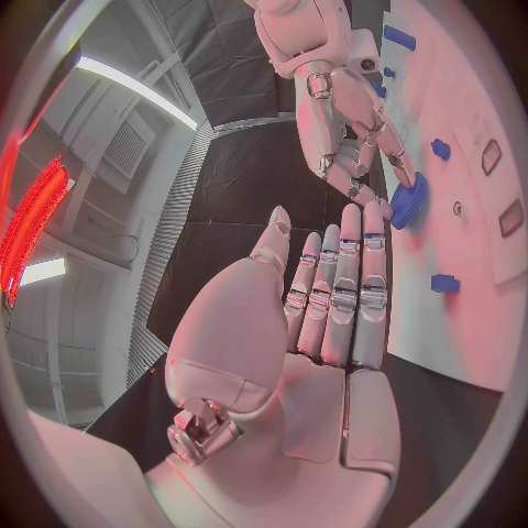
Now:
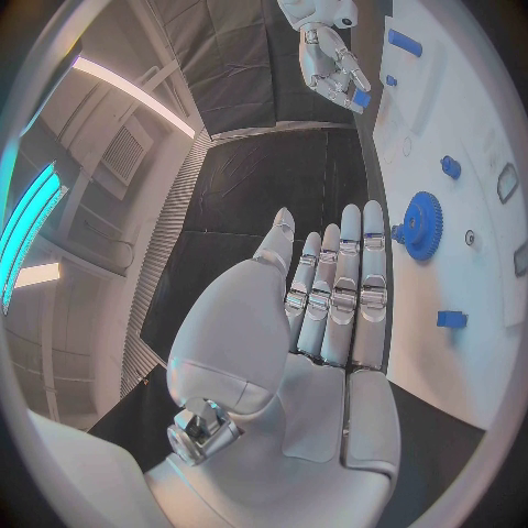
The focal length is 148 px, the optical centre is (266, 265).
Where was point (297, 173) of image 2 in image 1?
[300, 163]
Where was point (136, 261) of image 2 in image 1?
[141, 253]
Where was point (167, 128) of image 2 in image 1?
[169, 121]
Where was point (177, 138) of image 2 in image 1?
[179, 130]
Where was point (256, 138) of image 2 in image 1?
[259, 128]
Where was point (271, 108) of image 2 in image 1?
[273, 98]
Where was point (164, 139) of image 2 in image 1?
[166, 132]
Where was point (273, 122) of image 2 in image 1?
[275, 113]
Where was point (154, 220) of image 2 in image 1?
[158, 213]
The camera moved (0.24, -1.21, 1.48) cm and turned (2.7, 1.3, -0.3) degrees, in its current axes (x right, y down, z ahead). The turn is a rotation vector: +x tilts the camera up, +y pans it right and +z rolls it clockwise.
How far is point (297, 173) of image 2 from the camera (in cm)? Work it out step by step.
Match in image 1: (300, 163)
Lens distortion: too large to triangulate
Depth ≈ 82.4 cm
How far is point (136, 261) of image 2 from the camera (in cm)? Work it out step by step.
Match in image 1: (141, 253)
Lens distortion: too large to triangulate
Depth ≈ 120.4 cm
